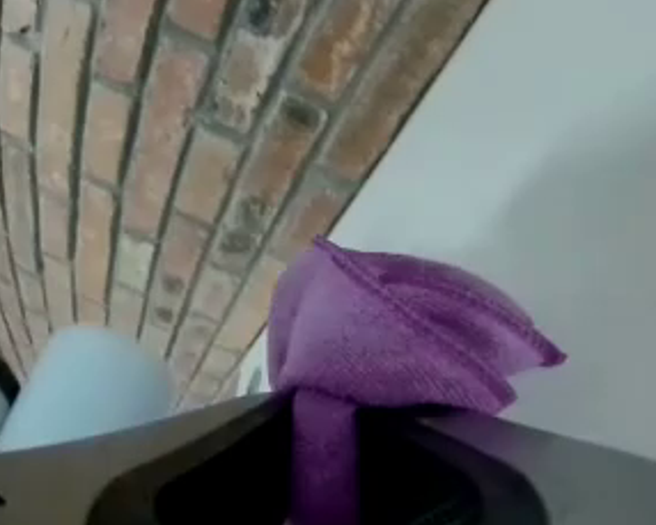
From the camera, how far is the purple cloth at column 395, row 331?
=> ~93 mm
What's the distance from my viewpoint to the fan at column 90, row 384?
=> ~102 mm
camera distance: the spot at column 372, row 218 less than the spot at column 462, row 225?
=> no
